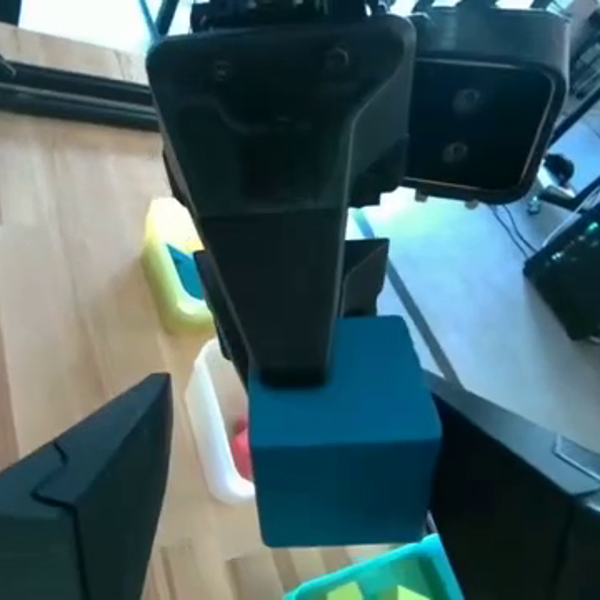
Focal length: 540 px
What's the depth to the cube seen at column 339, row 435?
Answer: ~4in
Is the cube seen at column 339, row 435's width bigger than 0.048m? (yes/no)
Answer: no
